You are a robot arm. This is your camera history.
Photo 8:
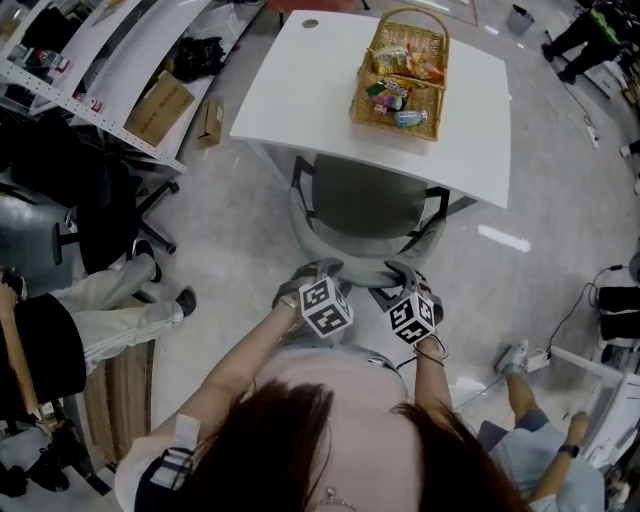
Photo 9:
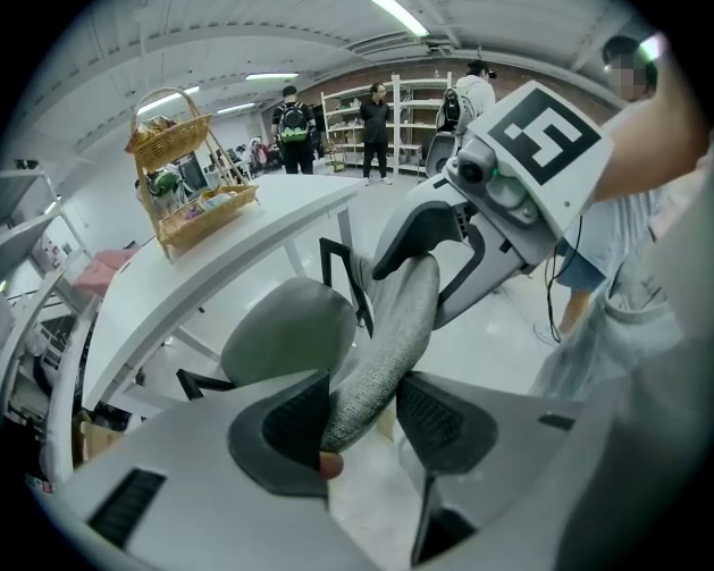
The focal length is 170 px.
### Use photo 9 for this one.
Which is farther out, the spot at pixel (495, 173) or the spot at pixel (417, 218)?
For the spot at pixel (495, 173) versus the spot at pixel (417, 218), the deeper object is the spot at pixel (417, 218).

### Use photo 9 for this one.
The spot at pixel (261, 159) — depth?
The photo places the spot at pixel (261, 159) at a depth of 151 in.

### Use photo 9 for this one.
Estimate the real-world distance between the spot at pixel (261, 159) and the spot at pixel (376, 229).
The distance of the spot at pixel (261, 159) from the spot at pixel (376, 229) is about 185 in.

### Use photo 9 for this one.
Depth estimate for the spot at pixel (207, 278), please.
The camera's distance to the spot at pixel (207, 278) comes out to 9 in.

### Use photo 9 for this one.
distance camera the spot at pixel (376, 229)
The z-distance from the camera to the spot at pixel (376, 229) is 67 in.

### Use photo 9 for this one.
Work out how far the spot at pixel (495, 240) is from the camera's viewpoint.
The spot at pixel (495, 240) sits 4 in from the camera.

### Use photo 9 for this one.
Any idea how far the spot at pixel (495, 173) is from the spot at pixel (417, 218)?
As the crow flies, the spot at pixel (495, 173) to the spot at pixel (417, 218) is 3 in.

